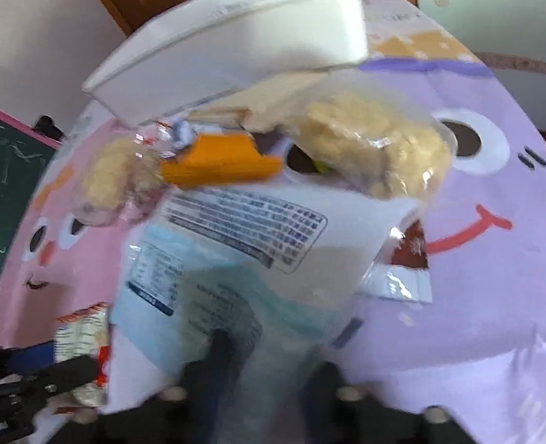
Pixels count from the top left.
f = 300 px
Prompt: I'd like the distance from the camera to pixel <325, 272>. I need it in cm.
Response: 10.2 cm.

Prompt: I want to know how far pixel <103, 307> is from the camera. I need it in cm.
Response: 17.1 cm.

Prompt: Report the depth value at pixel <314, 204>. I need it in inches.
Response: 4.6 in.

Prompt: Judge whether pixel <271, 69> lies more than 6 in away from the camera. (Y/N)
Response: Y.

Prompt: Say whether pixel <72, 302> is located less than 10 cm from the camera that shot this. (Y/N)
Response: N.

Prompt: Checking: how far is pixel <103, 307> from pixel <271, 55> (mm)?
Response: 255 mm.

